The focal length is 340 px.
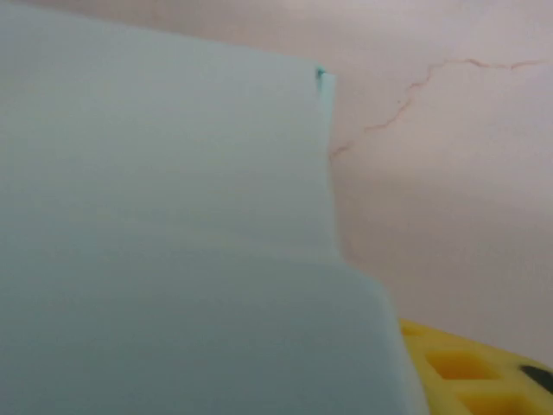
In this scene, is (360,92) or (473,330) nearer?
(473,330)

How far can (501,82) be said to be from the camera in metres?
0.185

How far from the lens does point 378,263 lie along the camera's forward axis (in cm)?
14.6

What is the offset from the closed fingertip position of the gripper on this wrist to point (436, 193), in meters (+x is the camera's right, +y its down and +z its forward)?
(0.075, -0.040, 0.066)

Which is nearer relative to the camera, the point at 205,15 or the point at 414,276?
the point at 414,276

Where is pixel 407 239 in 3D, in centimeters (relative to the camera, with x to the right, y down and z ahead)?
(5.9, 1.4, 15.1)

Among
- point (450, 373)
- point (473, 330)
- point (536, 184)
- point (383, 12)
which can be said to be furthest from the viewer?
point (383, 12)

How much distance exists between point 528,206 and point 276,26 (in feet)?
0.512

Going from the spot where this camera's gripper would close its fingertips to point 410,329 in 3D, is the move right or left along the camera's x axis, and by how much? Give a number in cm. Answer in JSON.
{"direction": "right", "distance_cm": 3.1}

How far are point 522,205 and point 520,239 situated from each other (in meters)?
0.018

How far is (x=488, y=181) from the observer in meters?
0.165

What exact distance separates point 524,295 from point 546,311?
1.1 centimetres

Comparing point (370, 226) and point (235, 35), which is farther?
point (235, 35)

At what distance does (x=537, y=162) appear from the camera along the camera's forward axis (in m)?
0.172

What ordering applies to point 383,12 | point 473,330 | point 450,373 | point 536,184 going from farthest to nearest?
point 383,12
point 536,184
point 473,330
point 450,373

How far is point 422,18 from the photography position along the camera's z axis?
193 millimetres

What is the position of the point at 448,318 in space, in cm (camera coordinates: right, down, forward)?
(7.4, 4.7, 14.2)

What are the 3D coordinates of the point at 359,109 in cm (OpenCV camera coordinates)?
(4.2, -4.9, 16.9)

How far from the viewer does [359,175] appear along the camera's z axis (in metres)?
0.158

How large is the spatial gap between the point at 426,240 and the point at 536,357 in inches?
2.54

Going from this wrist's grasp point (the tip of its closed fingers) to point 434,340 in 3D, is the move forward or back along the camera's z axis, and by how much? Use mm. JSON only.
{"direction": "back", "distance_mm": 20}

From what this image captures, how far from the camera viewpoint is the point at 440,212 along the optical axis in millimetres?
157

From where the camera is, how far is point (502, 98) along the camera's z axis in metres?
0.182

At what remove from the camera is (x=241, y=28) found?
6.95 inches

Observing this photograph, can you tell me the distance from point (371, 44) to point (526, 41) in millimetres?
97

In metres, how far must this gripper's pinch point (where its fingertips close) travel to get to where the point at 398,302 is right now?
0.070
